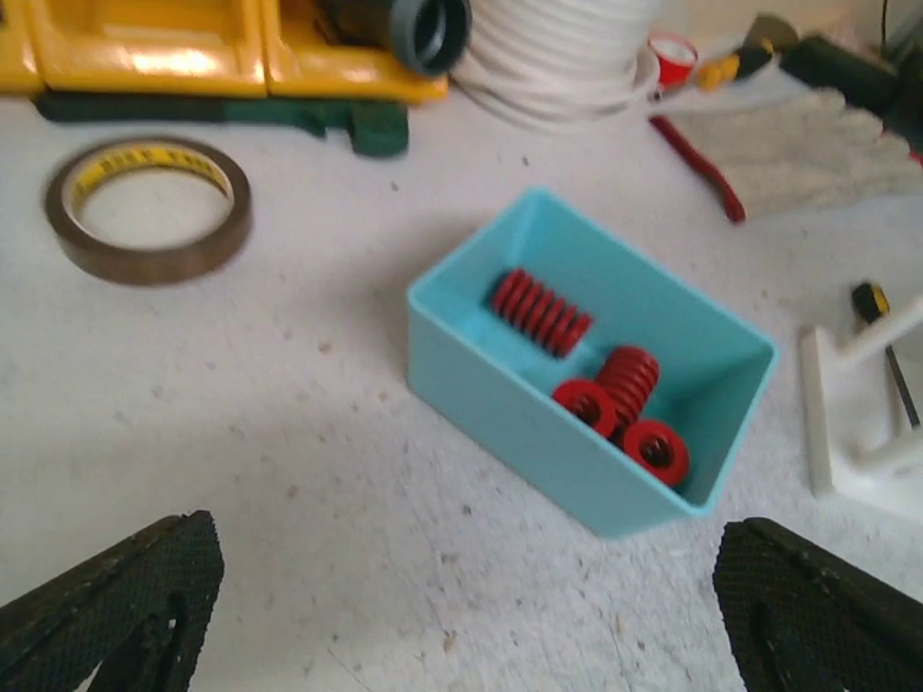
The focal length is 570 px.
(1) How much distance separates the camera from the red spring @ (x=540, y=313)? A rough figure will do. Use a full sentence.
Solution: The red spring @ (x=540, y=313) has a depth from the camera of 30 centimetres.
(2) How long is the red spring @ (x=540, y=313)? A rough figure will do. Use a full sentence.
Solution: End to end, the red spring @ (x=540, y=313) spans about 5 centimetres.
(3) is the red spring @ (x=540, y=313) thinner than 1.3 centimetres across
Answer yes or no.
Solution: No
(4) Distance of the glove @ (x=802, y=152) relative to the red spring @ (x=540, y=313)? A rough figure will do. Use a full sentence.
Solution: The distance from the red spring @ (x=540, y=313) to the glove @ (x=802, y=152) is 34 centimetres.
